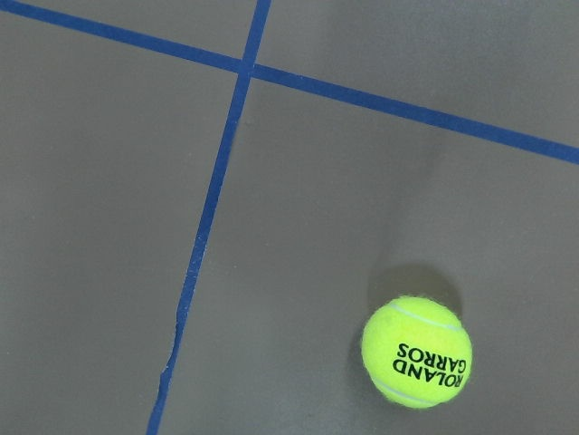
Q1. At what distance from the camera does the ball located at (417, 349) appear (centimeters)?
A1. Approx. 22.3 centimeters.

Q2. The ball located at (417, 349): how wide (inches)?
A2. Approx. 2.4 inches.

